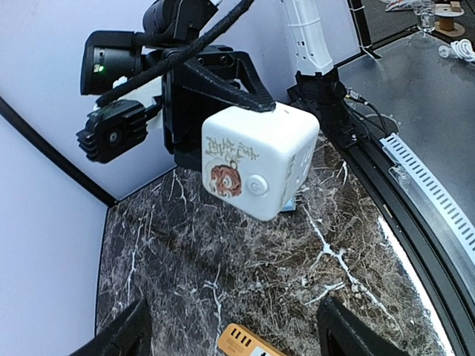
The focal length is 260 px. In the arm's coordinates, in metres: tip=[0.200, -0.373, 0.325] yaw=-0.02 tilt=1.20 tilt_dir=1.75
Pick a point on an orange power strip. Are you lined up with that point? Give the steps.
Orange power strip: pixel (238, 341)
Spot straight below the gripper: (335, 342)
Offset right in the image ≈ -0.142 m
Offset up in the image ≈ 0.019 m
Image right, in the arm's axes = (cos(yaw), sin(yaw)) = (cos(-0.02), sin(-0.02)) = (1.000, -0.020)
Image up, in the arm's axes = (-sin(yaw), cos(yaw)) = (0.020, 1.000)
Move = offset right * image right + offset up * image up = -0.142 * (1.000, -0.020) + 0.019 * (0.020, 1.000) = (-0.142, 0.022) m
Target = tip + move = (0.200, -0.373) + (-0.142, 0.022) = (0.058, -0.351) m
Length of the move = sqrt((-0.142)^2 + 0.022^2) = 0.144 m
Lined up (within 0.02 m)? 0.144 >= 0.02, so no
